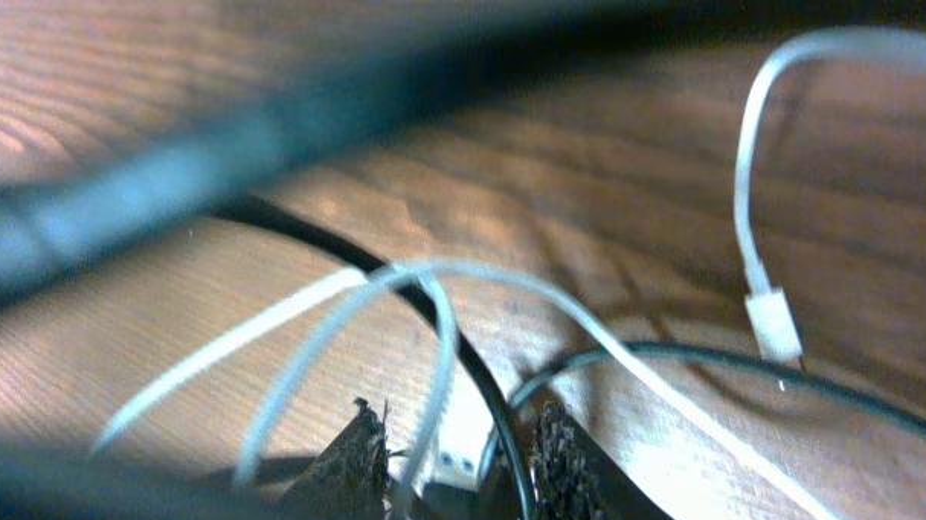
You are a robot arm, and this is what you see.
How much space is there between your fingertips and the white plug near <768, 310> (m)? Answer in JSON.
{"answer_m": 0.096}
